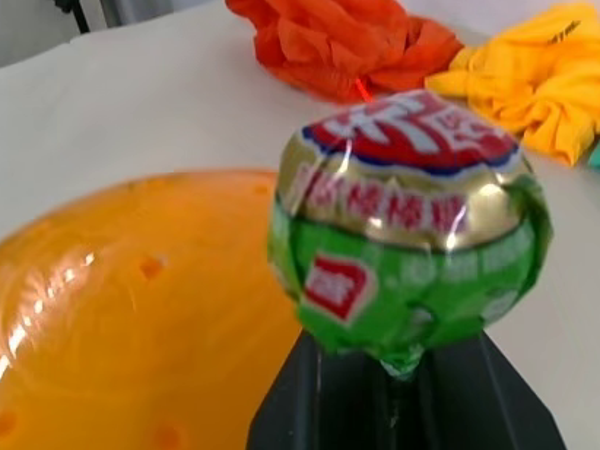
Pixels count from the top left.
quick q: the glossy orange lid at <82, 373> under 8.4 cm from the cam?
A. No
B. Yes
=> A
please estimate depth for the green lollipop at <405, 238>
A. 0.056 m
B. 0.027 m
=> A
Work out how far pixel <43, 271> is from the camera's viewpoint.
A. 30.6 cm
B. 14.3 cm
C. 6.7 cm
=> B
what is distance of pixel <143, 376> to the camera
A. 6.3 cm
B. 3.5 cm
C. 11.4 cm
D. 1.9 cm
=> C
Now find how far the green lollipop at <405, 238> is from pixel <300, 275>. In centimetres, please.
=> 1.2 cm.
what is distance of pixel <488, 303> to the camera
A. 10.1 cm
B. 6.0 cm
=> B
